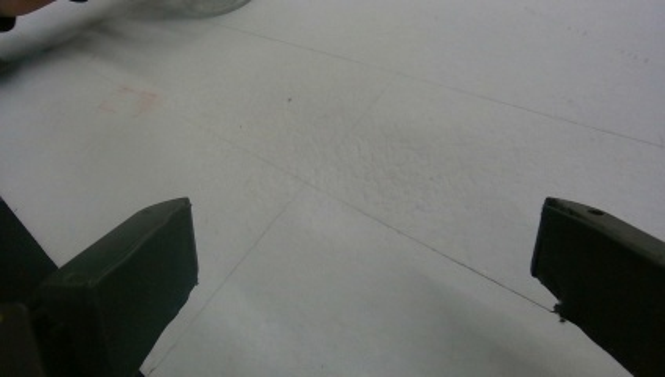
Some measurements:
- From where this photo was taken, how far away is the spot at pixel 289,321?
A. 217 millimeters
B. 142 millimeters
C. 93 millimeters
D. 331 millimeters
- B
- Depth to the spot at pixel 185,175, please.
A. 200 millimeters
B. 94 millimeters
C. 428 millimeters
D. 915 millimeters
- A
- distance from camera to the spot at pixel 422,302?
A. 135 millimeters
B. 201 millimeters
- A
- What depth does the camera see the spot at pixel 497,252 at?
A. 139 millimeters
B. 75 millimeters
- A
